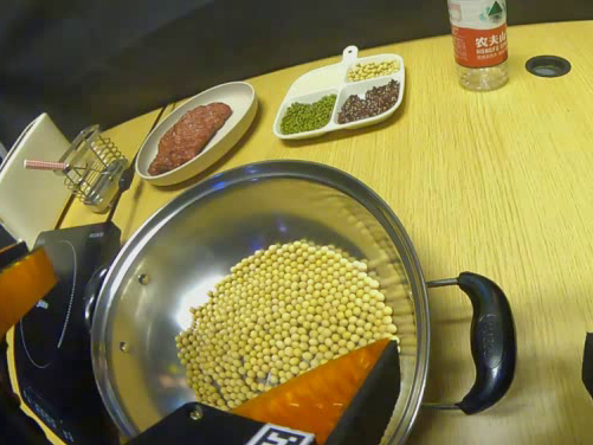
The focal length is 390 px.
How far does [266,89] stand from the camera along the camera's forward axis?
573mm

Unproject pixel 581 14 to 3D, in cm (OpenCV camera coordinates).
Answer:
(38.0, -35.9, 35.9)

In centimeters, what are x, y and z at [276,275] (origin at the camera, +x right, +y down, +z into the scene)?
(-1.9, 4.9, 31.9)

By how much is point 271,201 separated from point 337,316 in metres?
0.114

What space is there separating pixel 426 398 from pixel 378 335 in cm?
5.6

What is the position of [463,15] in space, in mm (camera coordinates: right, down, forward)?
(142, -231, 294)

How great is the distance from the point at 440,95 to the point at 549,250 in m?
0.250

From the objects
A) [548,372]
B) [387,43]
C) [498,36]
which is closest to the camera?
[548,372]

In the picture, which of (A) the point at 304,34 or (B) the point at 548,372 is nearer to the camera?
(B) the point at 548,372

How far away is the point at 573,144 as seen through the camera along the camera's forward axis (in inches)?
9.89

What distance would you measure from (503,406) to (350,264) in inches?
6.14

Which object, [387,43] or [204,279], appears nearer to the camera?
[204,279]

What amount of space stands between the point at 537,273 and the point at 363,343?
12.8 centimetres

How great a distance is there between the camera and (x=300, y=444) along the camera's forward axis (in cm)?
8.2

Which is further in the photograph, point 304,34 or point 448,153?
point 304,34

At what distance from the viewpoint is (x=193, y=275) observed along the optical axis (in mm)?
336

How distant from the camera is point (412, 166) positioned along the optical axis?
1.065ft

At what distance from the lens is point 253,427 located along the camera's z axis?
0.090 metres

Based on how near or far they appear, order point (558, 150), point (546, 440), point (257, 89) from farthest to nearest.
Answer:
point (257, 89)
point (558, 150)
point (546, 440)

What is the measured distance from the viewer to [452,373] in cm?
20.0

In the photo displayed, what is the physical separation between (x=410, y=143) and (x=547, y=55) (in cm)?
23.5

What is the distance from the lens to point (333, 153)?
0.391 metres

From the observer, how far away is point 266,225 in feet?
1.065
